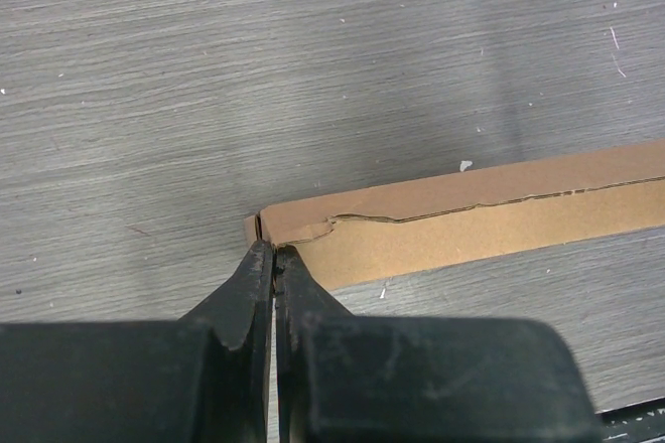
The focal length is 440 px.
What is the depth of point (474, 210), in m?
0.152
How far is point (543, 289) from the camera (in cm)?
30.6
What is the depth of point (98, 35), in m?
0.279
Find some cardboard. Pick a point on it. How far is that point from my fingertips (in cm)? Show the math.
Where the fingertips would meet: pixel (272, 256), depth ≈ 14.9 cm
Cardboard: pixel (388, 231), depth ≈ 15.0 cm
Forward = object depth − fingertip depth = 15.0 − 14.9 = 0.1 cm
Right of the fingertips ≈ 4.0 cm
Down from the fingertips ≈ -0.9 cm
Total distance = √(forward² + right² + down²) = √(0.1² + 4.0² + (-0.9)²) = 4.1 cm
